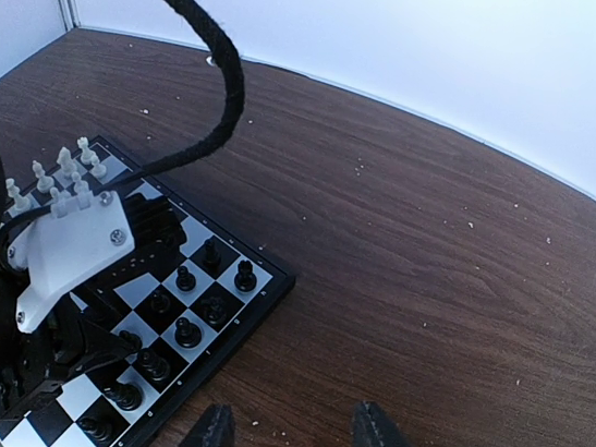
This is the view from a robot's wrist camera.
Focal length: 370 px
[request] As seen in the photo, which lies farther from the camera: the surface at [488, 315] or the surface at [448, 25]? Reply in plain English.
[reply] That would be the surface at [448, 25].
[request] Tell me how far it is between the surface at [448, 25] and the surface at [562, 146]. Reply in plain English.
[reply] It comes to 24.1 centimeters.
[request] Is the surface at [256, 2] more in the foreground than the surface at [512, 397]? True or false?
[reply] false
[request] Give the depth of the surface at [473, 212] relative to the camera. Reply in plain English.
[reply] Depth: 38.4 centimeters.
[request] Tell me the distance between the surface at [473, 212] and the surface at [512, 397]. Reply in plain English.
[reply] Straight line: 20.5 centimeters.
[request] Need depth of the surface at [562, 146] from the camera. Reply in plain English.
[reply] Estimated at 43.5 centimeters.
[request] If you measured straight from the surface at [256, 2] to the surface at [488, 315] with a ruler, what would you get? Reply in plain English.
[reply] Roughly 50.6 centimeters in a straight line.
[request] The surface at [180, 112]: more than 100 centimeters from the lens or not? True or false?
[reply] false
